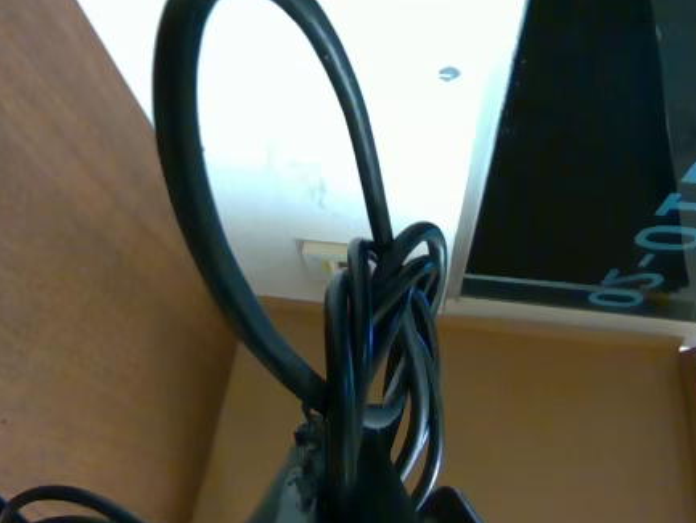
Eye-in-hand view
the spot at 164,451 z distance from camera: 71.7 centimetres
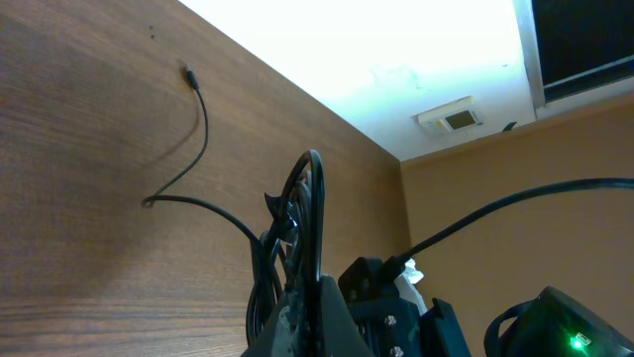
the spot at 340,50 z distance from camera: 54.8 centimetres
